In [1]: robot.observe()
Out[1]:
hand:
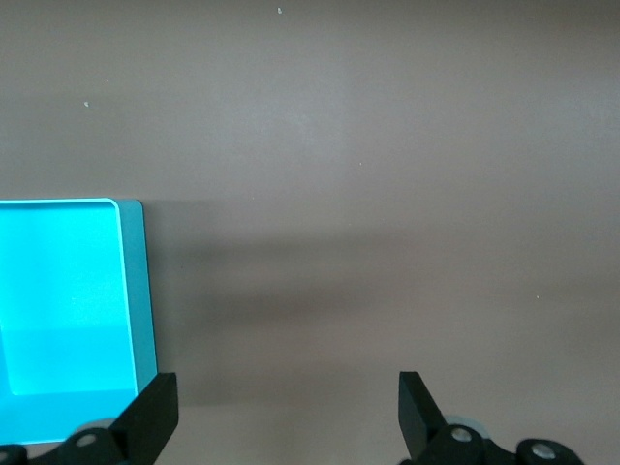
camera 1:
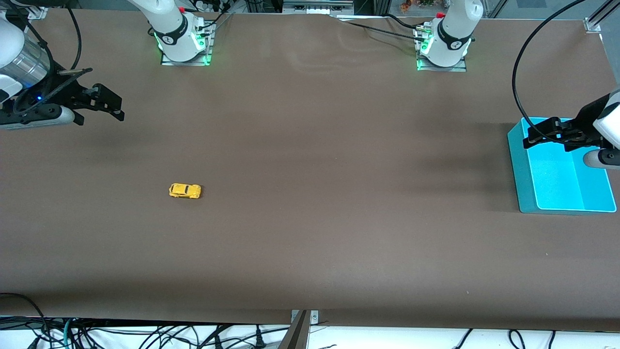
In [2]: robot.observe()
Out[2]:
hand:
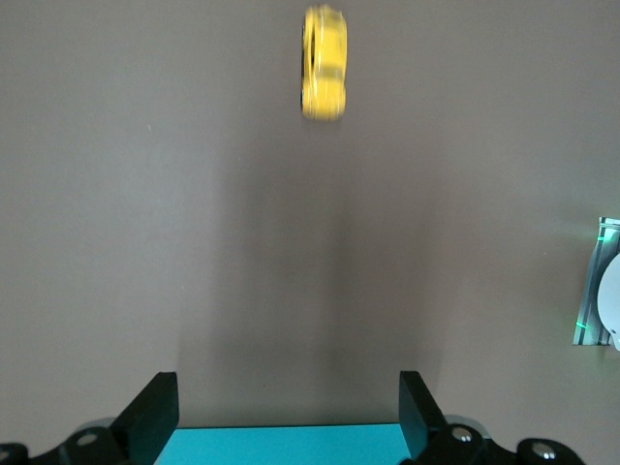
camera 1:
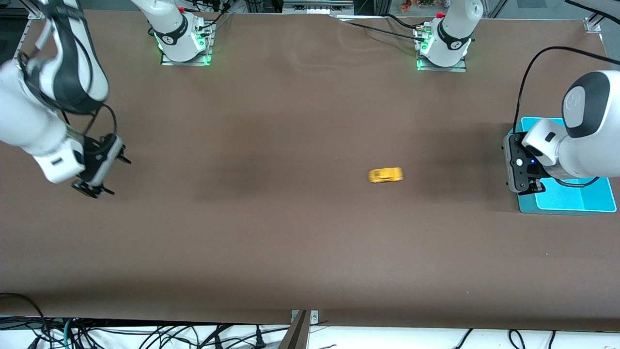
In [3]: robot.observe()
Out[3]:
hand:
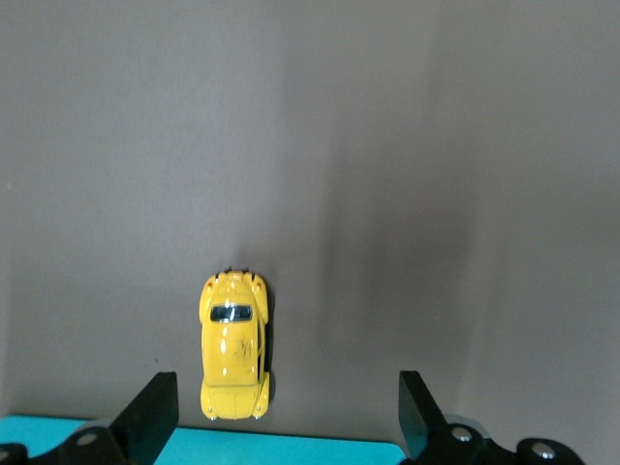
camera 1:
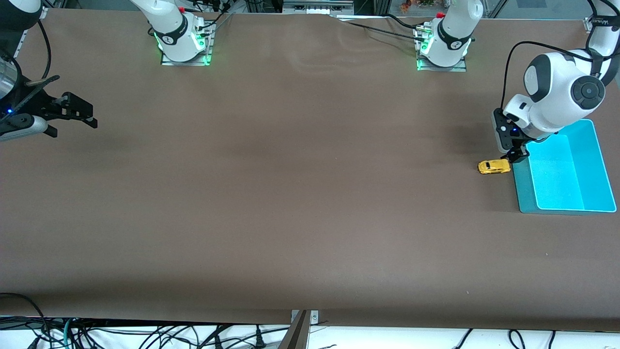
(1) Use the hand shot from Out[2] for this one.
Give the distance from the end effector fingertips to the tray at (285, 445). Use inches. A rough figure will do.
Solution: Roughly 12 in.
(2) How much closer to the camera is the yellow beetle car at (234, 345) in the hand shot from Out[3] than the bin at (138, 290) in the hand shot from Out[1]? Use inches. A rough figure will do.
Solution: 11 in.
